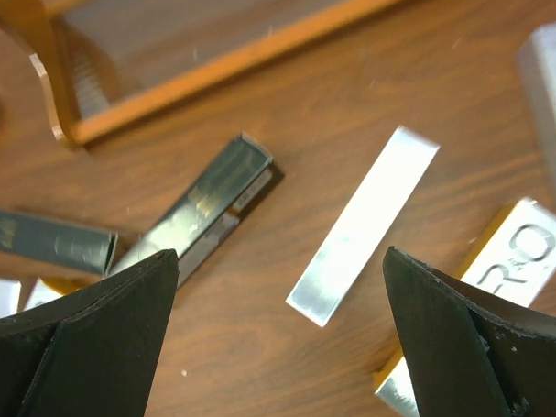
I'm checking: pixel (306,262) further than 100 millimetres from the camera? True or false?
True
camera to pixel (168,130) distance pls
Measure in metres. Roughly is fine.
0.38 metres
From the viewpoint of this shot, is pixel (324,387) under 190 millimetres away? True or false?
False
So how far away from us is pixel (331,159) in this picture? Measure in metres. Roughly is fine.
0.34 metres
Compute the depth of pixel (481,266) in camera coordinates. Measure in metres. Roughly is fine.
0.26 metres
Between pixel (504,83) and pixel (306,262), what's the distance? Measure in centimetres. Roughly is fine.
24 centimetres
